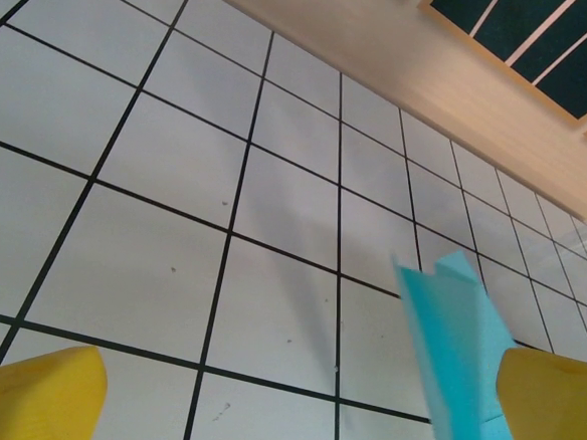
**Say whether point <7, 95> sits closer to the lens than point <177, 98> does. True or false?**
True

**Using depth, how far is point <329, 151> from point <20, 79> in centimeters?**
Looks like 26.6 centimeters.

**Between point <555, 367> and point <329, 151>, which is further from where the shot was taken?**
Point <329, 151>, by depth.

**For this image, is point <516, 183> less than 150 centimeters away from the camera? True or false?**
True

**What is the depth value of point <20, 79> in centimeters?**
Around 27.0 centimeters.

